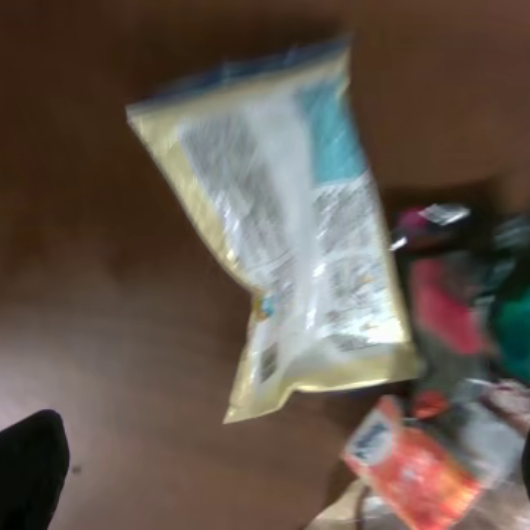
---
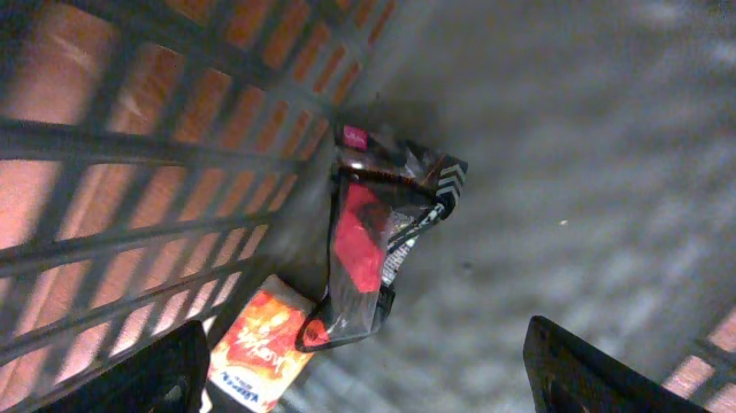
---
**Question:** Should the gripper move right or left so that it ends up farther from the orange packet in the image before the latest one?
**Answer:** left

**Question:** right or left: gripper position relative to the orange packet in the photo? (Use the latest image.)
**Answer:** right

